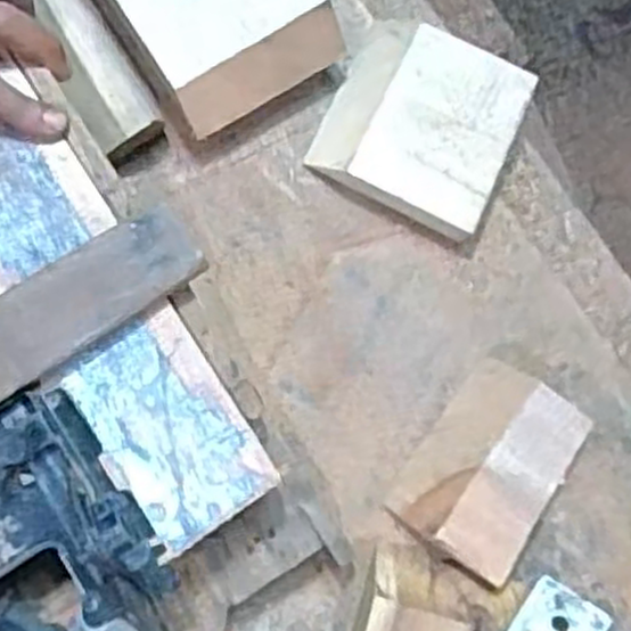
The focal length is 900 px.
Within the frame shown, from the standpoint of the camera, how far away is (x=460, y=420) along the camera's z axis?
53.9 cm

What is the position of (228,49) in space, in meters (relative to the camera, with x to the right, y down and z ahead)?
(-0.049, -0.152, 0.502)

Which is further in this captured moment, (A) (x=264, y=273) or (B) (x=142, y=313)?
(A) (x=264, y=273)

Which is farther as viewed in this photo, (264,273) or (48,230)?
(264,273)

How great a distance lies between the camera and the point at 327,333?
0.543 metres

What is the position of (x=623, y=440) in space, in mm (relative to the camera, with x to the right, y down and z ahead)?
(171, 67, 561)

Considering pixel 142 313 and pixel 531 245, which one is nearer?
pixel 142 313

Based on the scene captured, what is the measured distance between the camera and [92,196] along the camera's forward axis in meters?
0.439

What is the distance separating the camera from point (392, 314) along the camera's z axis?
55.1 centimetres

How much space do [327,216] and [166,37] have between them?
14.4 centimetres

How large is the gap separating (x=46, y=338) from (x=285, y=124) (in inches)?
8.72

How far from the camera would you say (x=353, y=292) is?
547 mm

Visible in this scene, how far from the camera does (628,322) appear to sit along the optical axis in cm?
58.6

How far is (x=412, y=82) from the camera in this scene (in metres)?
0.539

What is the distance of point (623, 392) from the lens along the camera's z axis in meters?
0.566

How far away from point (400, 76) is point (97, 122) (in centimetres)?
18.2

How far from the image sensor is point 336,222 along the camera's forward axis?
0.550 m

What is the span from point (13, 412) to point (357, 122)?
10.28 inches

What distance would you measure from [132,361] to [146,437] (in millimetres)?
36

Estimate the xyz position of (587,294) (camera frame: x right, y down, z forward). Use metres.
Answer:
(0.158, -0.015, 0.574)
